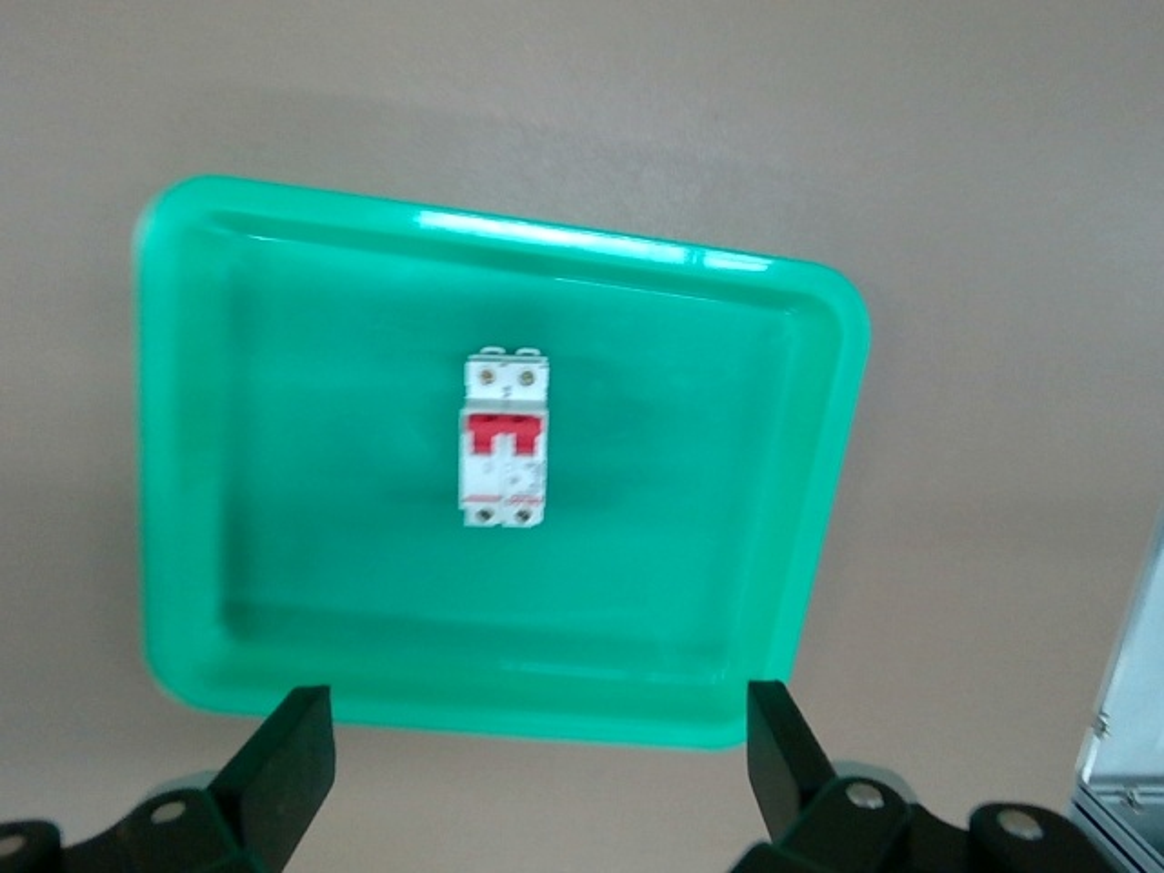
If you moved each item into the custom-cut foam slot meant for the other, which would drop in easily, the breaker or the green tray at pixel (313, 319)? the breaker
If the robot shifts sideways to the camera's left, does it go away from or toward the green tray at pixel (313, 319)? toward
When resizing the outline of the breaker to match the green tray at pixel (313, 319), would a scale factor above 1 be an error? no
